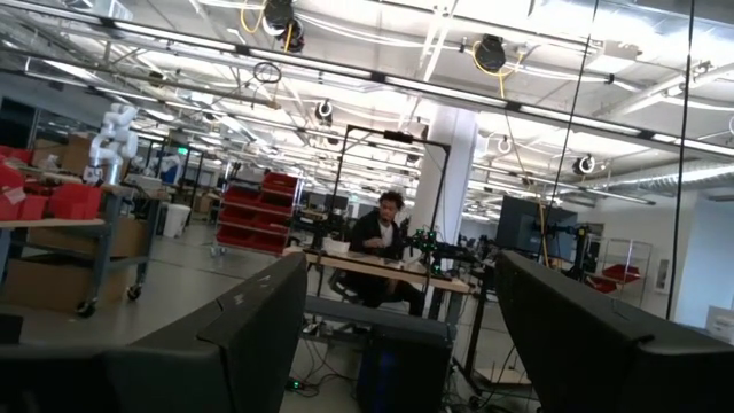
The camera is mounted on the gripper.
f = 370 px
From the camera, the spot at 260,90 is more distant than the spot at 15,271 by 2.62 meters.
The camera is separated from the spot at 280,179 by 5.86 meters.
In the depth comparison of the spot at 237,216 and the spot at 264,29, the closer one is the spot at 264,29.
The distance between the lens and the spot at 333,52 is 4.63 meters.
